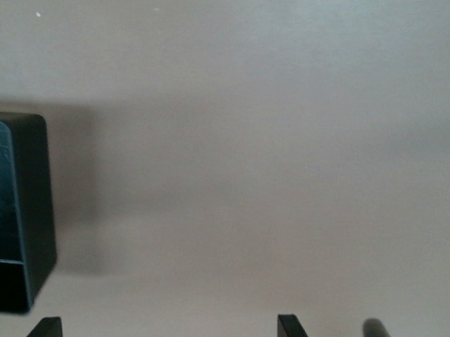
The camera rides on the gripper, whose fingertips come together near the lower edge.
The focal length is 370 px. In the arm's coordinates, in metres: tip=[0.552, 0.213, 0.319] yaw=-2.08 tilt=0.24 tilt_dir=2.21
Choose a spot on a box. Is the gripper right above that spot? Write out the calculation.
Box: at (37, 197)
Spot straight below the gripper: (207, 153)
Offset right in the picture ≈ -0.207 m
Offset up in the picture ≈ -0.044 m
Picture right, in the arm's axes = (cos(yaw), sin(yaw)) = (cos(-2.08), sin(-2.08)) = (-0.487, -0.873)
Picture up, in the arm's axes = (-sin(yaw), cos(yaw)) = (0.873, -0.487)
Move = offset right × picture right + offset up × picture up = -0.207 × (-0.487, -0.873) + (-0.044) × (0.873, -0.487) = (0.062, 0.202) m
Target = tip + move = (0.552, 0.213) + (0.062, 0.202) = (0.614, 0.415) m
Distance to move = √(0.062² + 0.202²) = 0.211 m
Lined up (within 0.02 m)? 0.211 ≥ 0.02, so no
